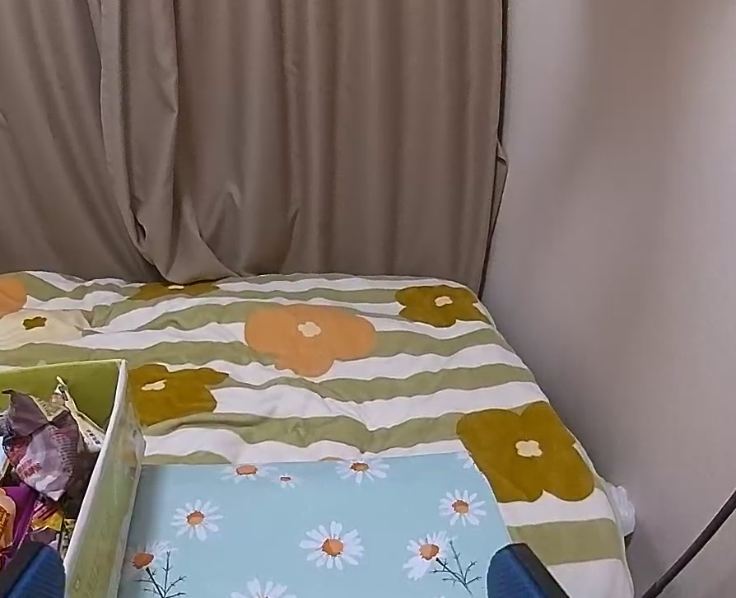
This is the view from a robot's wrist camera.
Tell me the distance from the viewpoint to the point at x=298, y=556. 44.3 cm
Estimate the distance from the camera to the point at x=464, y=56. 144.8 cm
What's farther from the viewpoint: the point at x=193, y=230 or the point at x=565, y=114? the point at x=193, y=230
Which is farther from the spot the photo was taken from, the point at x=100, y=410 or the point at x=435, y=412? the point at x=435, y=412
Is the separation between the point at x=148, y=280 and the camera under 210 cm? Write 1 for yes and 0 for no. 1
If I drew a straight line from the point at x=464, y=56 to the point at x=435, y=412, how long would it be? 111.5 cm
